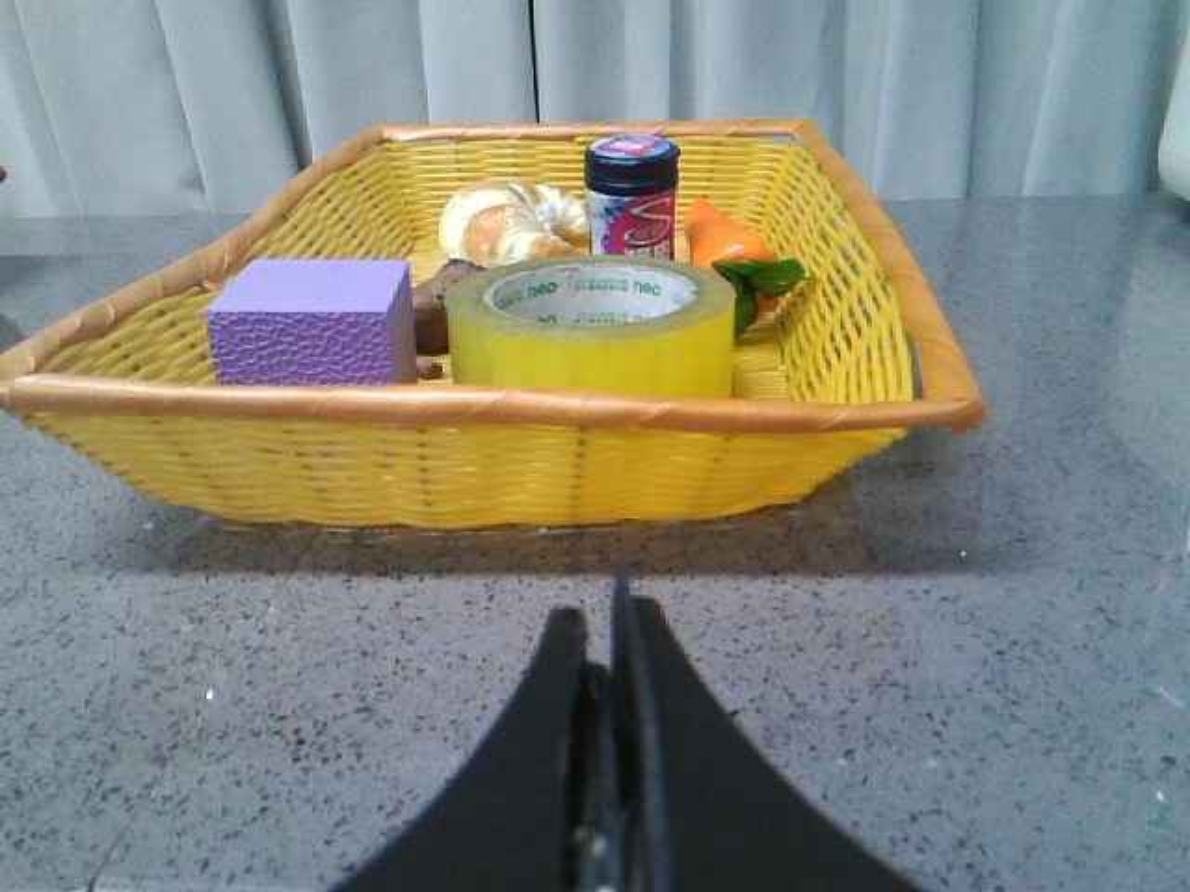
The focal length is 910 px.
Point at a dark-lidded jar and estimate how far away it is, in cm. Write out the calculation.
Position in the image: (629, 166)
Edges: (588, 192), (675, 197)
Apparent size = √((675 − 588)² + (197 − 192)²) = 87 px
True size ≈ 4.4 cm
Distance from the camera = focal length × true size / apparent size = 910 × 4.4 / 87 = 46.0 cm
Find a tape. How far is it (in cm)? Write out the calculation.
Position in the image: (543, 344)
Edges: (449, 314), (733, 330)
Apparent size = √((733 − 449)² + (330 − 314)²) = 284 px
True size ≈ 10.2 cm
Distance from the camera = focal length × true size / apparent size = 910 × 10.2 / 284 = 32.7 cm
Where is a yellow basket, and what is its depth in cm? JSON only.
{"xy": [700, 469], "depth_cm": 27.7}
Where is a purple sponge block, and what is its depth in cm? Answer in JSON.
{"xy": [290, 320], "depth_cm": 30.9}
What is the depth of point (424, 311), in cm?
42.8
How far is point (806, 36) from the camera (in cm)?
68.2
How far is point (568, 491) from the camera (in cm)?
28.4
